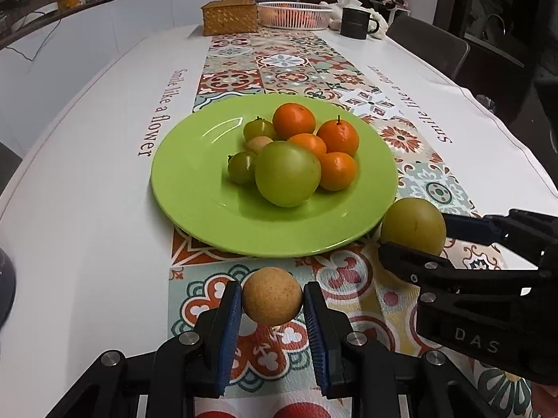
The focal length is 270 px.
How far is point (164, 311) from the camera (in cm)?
15.8
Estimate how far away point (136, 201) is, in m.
0.218
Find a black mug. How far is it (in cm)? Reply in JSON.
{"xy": [355, 21], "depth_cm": 59.3}
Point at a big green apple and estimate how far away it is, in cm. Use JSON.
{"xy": [287, 173], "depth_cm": 17.5}
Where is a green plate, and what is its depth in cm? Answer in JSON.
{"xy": [198, 188], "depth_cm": 21.1}
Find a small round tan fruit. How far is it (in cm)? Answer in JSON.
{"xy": [272, 302], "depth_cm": 11.1}
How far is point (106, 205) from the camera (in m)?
0.214
